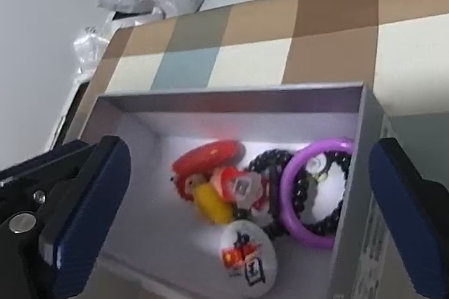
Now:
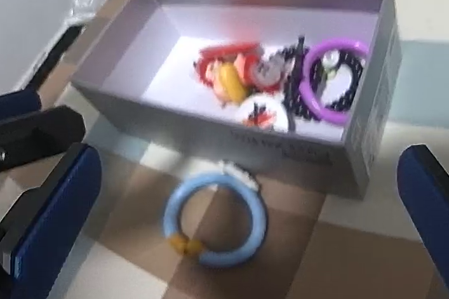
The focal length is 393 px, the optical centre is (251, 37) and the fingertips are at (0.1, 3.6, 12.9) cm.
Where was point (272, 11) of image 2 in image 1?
[243, 116]
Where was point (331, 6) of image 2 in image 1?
[303, 109]
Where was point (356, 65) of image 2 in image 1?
[348, 164]
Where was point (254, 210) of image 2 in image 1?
out of view
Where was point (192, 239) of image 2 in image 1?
out of view
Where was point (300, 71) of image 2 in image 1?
[278, 195]
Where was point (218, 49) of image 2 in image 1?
[191, 165]
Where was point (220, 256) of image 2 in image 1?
out of view
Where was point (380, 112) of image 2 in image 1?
[375, 246]
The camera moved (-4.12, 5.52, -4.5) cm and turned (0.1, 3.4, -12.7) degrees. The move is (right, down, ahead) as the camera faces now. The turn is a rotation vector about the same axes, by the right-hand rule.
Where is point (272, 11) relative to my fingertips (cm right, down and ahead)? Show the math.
In image 1: (243, 116)
Lens distortion: small
With the camera's turn undone = (243, 116) rotated by (-0.1, -3.4, 12.7) degrees = (202, 111)
Shift in y = 111 - 11 = 100 px
Pixels from centre = 111 - 37 = 74 px
Depth = (focal length · move down - pixels from centre · move ahead) / shift = (393 · 5.52 - 74 · (-4.5)) / 100 = (2169.36 - (-333)) / 100 = 2502.36 / 100 = 25.0 cm
Right of the camera = (x - centre x) · depth / focal length = (272 - 251) · 25.0 / 393 = 1.3 cm
Down from the camera = (y - centre y) · depth / focal length = (11 - 37) · 25.0 / 393 = -1.7 cm
From the fingertips = (right, down, depth) - fingertips = (1.3, -1.7, 25.0) - (0.1, 3.6, 12.9) = (1.2, -5.3, 12.1) cm
Between the fingers? no
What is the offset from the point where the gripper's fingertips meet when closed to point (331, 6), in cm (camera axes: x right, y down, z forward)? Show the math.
In image 1: (303, 109)
Lens distortion: small
With the camera's turn undone = (303, 109) rotated by (-0.1, -3.4, 12.7) degrees = (263, 116)
Shift in y = 116 - 6 = 110 px
Pixels from centre = 116 - 37 = 79 px
Depth = (focal length · move down - pixels from centre · move ahead) / shift = (393 · 5.52 - 79 · (-4.5)) / 110 = (2169.36 - (-355.5)) / 110 = 2524.86 / 110 = 23.0 cm
Right of the camera = (x - centre x) · depth / focal length = (331 - 251) · 23.0 / 393 = 4.7 cm
Down from the camera = (y - centre y) · depth / focal length = (6 - 37) · 23.0 / 393 = -1.8 cm
From the fingertips = (right, down, depth) - fingertips = (4.7, -1.8, 23.0) - (0.1, 3.6, 12.9) = (4.6, -5.4, 10.1) cm
Between the fingers? no
